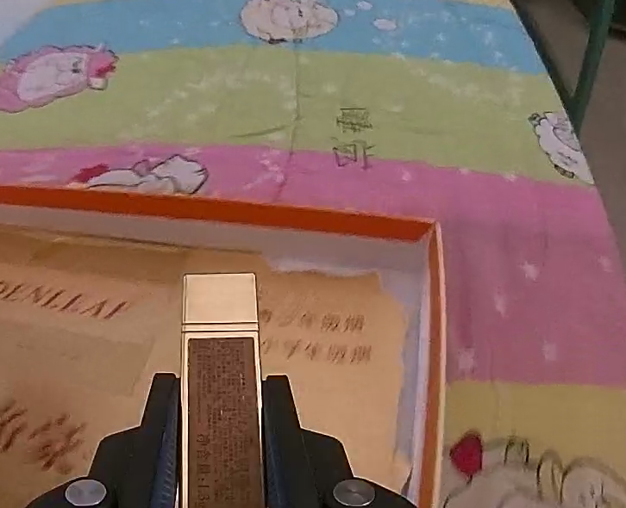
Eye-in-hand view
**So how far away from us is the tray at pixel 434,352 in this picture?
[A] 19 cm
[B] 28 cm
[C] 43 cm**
A

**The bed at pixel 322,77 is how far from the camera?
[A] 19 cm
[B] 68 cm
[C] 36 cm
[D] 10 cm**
C

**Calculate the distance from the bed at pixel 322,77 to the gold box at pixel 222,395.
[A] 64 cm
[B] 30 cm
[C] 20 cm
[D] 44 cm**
B

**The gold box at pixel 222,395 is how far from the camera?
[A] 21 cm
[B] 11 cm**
B

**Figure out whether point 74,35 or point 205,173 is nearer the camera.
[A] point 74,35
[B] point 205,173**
B

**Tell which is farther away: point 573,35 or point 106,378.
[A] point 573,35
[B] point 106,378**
A

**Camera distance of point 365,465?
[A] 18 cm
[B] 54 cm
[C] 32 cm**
A

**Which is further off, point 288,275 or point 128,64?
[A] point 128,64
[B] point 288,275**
A

